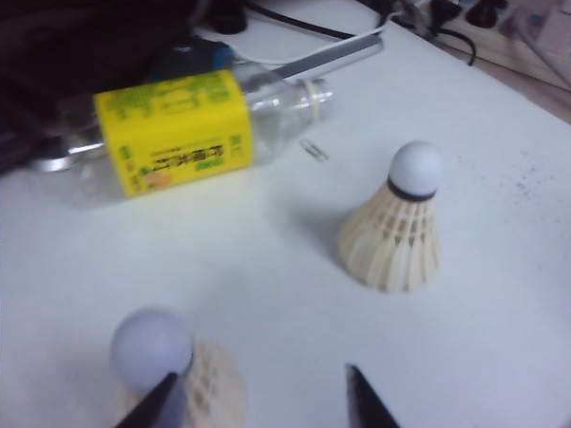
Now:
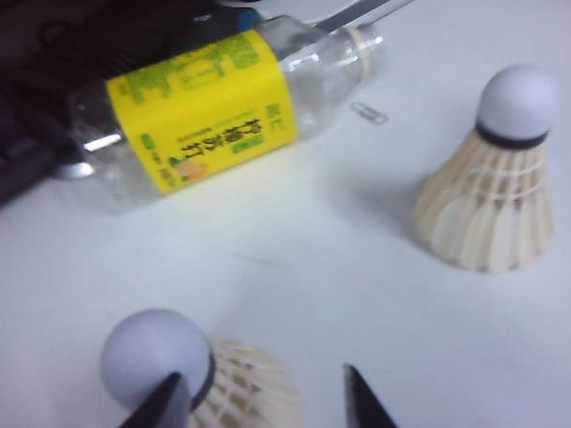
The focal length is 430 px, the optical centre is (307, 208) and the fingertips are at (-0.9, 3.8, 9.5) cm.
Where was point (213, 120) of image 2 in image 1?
[183, 142]
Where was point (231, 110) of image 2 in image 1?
[200, 135]
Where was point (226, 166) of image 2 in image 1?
[188, 180]
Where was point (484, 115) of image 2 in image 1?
[392, 174]
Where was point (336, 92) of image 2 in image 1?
[289, 130]
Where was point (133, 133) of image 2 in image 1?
[113, 143]
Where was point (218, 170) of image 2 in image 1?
[180, 182]
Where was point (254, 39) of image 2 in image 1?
[227, 79]
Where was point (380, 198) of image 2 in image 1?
[313, 223]
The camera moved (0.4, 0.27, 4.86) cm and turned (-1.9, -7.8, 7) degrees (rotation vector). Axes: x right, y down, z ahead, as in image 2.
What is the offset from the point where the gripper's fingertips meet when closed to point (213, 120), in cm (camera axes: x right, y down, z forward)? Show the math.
Same point in image 1: (183, 142)
Lens distortion: small
Corrected for the turn = (183, 142) rotated by (1.9, 7.8, -7) degrees = (236, 141)
Disparity in x = 236 - 213 = 23 px
Pixels from centre = 236 - 307 = -71 px
Depth = (focal length · move right - pixels from centre · move ahead) / disparity = (430 · 0.4 - (-71) · 4.86) / 23 = (172 - (-345.06)) / 23 = 517.06 / 23 = 22.5 cm
Right of the camera = (x - centre x) · depth / focal length = (213 - 307) · 22.5 / 430 = -4.9 cm
Down from the camera = (y - centre y) · depth / focal length = (120 - 208) · 22.5 / 430 = -4.6 cm
From the fingertips = (right, down, depth) - fingertips = (-4.9, -4.6, 22.5) - (-0.9, 3.8, 9.5) = (-4.0, -8.4, 13.0) cm
Between the fingers? no
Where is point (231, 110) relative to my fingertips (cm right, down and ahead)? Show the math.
Same point in image 1: (200, 135)
Lens distortion: small
Corrected for the turn = (200, 135) rotated by (1.9, 7.8, -7) degrees = (251, 132)
Disparity in y = 132 - 110 = 22 px
Pixels from centre = 132 - 208 = -76 px
Depth = (focal length · move down - pixels from centre · move ahead) / disparity = (430 · 0.27 - (-76) · 4.86) / 22 = (116.1 - (-369.36)) / 22 = 485.46 / 22 = 22.1 cm
Right of the camera = (x - centre x) · depth / focal length = (231 - 307) · 22.1 / 430 = -3.9 cm
Down from the camera = (y - centre y) · depth / focal length = (110 - 208) · 22.1 / 430 = -5.0 cm
From the fingertips = (right, down, depth) - fingertips = (-3.9, -5.0, 22.1) - (-0.9, 3.8, 9.5) = (-3.0, -8.8, 12.6) cm
Between the fingers? no
